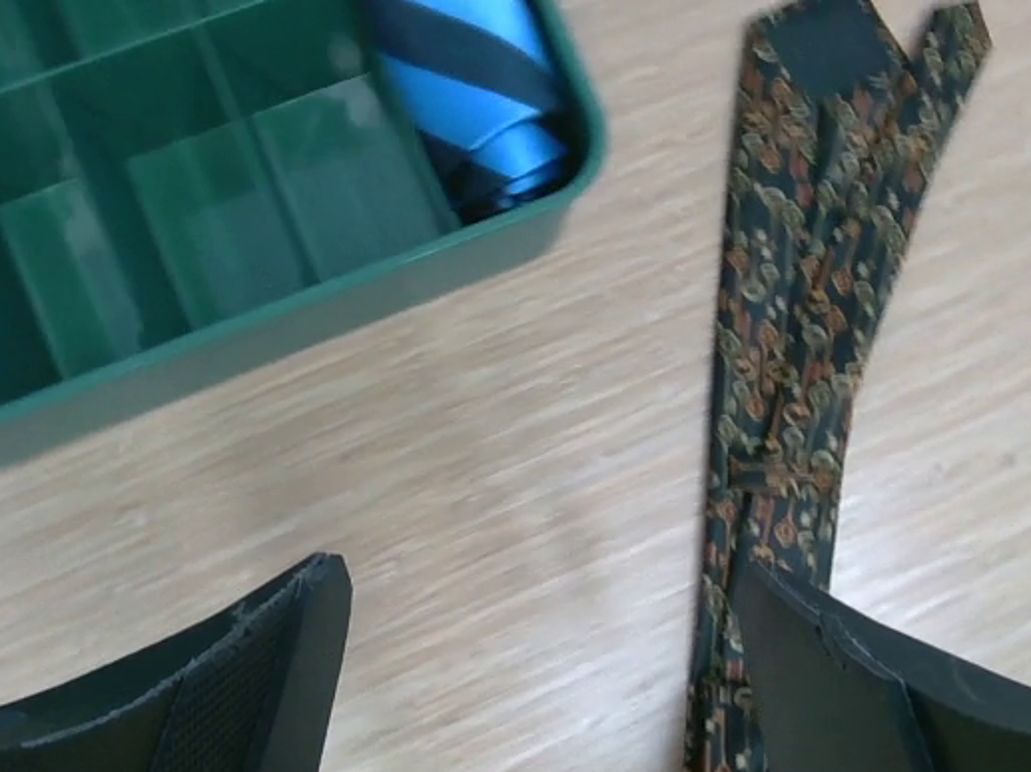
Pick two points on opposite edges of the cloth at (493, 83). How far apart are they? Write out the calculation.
Real span ≈ 5.3 cm
Edges: (412, 114), (550, 62)
Span in the image = √((550 − 412)² + (114 − 62)²) = 147 px
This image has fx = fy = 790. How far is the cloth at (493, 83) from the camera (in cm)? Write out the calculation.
Depth = focal length × real span / span in the image = 790 × 5.3 / 147 = 28.5 cm
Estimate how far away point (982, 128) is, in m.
0.381
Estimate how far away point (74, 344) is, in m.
0.338
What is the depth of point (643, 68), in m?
0.369
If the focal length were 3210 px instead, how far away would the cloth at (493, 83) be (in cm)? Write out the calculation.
Depth = focal length × real span / span in the image = 3210 × 5.3 / 147 = 115.7 cm
